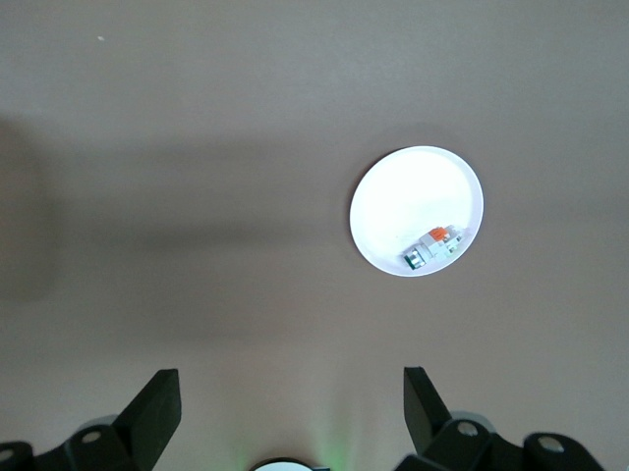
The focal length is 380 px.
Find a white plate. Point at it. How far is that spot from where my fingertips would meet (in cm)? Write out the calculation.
Where the fingertips would meet: pixel (291, 375), depth ≈ 16.4 cm
White plate: pixel (423, 188), depth ≈ 51.8 cm
Ahead = object depth - fingertip depth = 51.8 - 16.4 = 35.4 cm
Right of the fingertips ≈ 15.5 cm
Down from the fingertips ≈ -12.5 cm
Total distance = sqrt(ahead^2 + right^2 + down^2) = sqrt(35.4^2 + 15.5^2 + (-12.5)^2) = 40.6 cm
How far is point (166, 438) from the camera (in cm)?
13.8
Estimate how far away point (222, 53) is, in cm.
45.4
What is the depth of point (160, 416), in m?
0.131
